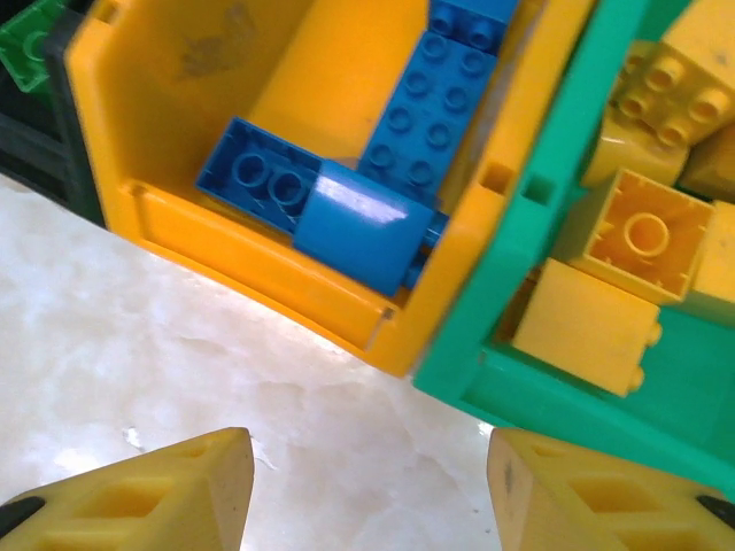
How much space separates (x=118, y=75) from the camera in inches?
5.00

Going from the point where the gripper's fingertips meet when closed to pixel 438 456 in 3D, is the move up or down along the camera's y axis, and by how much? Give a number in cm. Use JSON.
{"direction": "down", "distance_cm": 3.3}

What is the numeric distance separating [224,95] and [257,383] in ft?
0.376

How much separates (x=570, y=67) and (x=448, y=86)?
6.4 cm

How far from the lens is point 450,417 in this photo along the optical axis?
0.580 ft

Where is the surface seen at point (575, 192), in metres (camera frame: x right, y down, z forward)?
(0.083, -0.035, 0.180)

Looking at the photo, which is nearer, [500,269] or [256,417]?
[500,269]

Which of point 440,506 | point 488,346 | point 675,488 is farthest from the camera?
point 440,506

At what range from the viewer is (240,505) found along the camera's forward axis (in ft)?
0.283

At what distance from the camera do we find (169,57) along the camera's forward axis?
0.141 m

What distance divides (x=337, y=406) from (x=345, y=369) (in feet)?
0.050

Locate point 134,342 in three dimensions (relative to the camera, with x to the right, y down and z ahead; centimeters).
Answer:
(-9.9, 2.7, 19.1)

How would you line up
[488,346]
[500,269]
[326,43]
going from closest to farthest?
[500,269], [488,346], [326,43]

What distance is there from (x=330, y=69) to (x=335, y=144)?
35 mm

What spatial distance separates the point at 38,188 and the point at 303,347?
11.8cm

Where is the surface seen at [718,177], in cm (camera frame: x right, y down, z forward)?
(12.3, -3.6, 15.7)

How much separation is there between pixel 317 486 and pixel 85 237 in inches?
5.82

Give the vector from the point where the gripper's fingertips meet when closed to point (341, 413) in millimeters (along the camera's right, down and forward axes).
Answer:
(-11, 18, 87)

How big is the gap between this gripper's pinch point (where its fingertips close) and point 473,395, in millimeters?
56

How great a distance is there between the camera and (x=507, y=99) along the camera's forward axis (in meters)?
0.113

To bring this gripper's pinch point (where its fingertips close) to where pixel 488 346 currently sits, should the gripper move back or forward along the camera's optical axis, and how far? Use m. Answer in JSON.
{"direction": "forward", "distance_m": 0.043}

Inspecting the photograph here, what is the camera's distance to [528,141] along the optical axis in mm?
110

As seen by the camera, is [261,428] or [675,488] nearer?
[675,488]

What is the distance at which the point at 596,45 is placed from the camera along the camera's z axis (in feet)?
0.361

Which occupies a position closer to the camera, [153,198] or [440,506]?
[153,198]

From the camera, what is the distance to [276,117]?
196mm

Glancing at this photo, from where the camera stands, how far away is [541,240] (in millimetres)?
103
